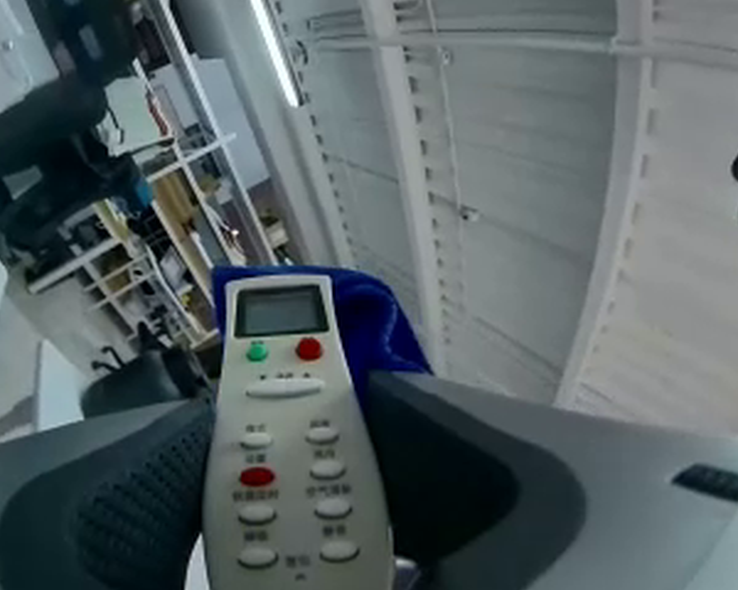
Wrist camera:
Query: The grey remote at pixel (293, 502) and the point at (480, 215): how much farther off is the second one? Give it in centimetres.
Result: Approx. 268 cm.
Query: Next, the distance between the grey remote at pixel (293, 502) and the point at (146, 232). Give it in centimetres.
Result: Approx. 370 cm.
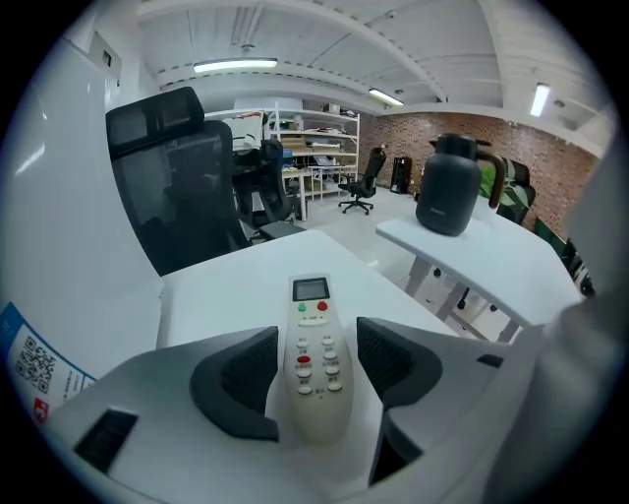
Query: The point at (378, 209) and the point at (341, 198): how much farther off is the second one? Give it in centimetres.
Result: Approx. 55 cm.
Query: Next, the distance between the point at (349, 305) and the remote control at pixel (315, 364). Give it in centimetres.
Result: Approx. 7 cm.
